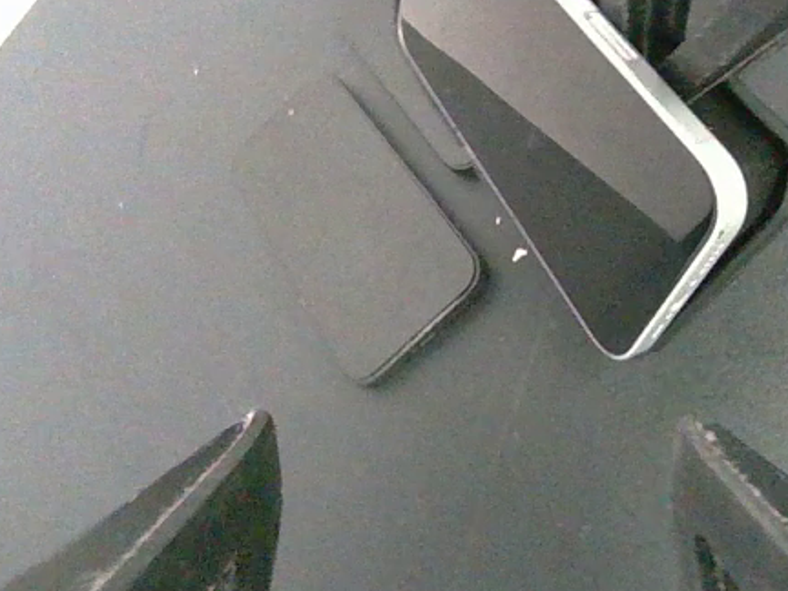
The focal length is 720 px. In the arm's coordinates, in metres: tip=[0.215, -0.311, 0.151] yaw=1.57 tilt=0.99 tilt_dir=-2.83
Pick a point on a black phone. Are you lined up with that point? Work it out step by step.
Black phone: pixel (382, 269)
Going straight down, the gripper lands at: (682, 528)
Error right in the picture ≈ -0.107 m
Error up in the picture ≈ 0.099 m
Picture right, in the arm's axes = (cos(yaw), sin(yaw)) = (cos(1.57), sin(1.57)) = (0.001, 1.000)
Picture up, in the arm's axes = (-sin(yaw), cos(yaw)) = (-1.000, 0.001)
Move = error right * picture right + error up * picture up = -0.107 * (0.001, 1.000) + 0.099 * (-1.000, 0.001) = (-0.099, -0.107) m
Target = tip + move = (0.215, -0.311) + (-0.099, -0.107) = (0.116, -0.418) m
Distance to move = sqrt((-0.099)^2 + (-0.107)^2) = 0.146 m
Lined up (within 0.02 m)? 0.146 >= 0.02, so no
